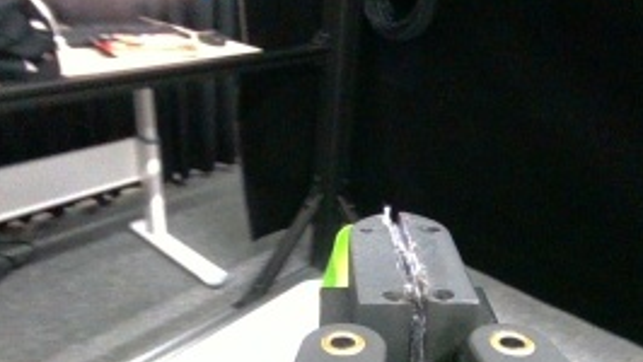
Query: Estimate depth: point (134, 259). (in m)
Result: roughly 1.808 metres
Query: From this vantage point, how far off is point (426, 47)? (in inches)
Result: roughly 56.4 inches
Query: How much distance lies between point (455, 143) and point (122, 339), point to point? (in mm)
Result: roughly 1077 millimetres
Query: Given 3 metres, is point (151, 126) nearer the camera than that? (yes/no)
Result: yes
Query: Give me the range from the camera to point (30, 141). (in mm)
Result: roughly 1772 millimetres
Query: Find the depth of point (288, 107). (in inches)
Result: roughly 60.9 inches
